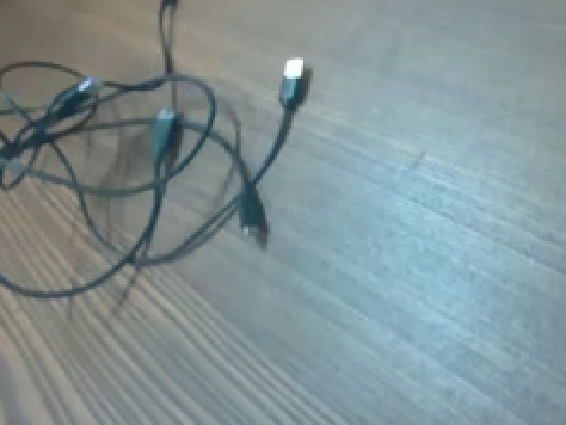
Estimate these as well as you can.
Range to the point at (x=125, y=220)?
A. 13 inches B. 22 inches
B.
How far is the point at (x=340, y=325) from me, looking through this camera?
A. 9 inches B. 16 inches C. 5 inches
B.
How far back from the lens is the point at (x=144, y=366)?
A. 2 inches B. 9 inches C. 19 inches D. 4 inches
C.
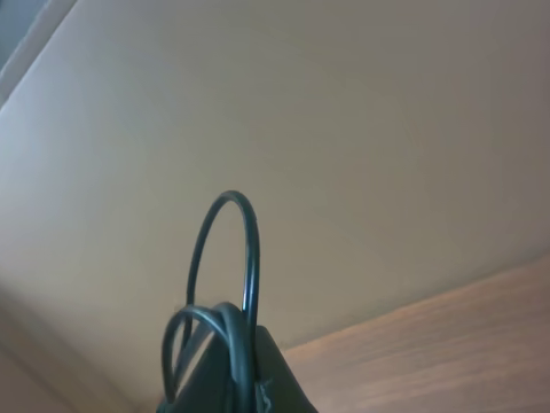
Range to the point at (x=240, y=262)?
A. 45 inches B. 29 inches C. 71 inches
B.
How far is the point at (x=299, y=52) from me, looking through this camera?
A. 21 inches B. 42 inches
A.
How far back from the lens is the point at (x=289, y=170)?
A. 15 inches B. 39 inches C. 25 inches
C.
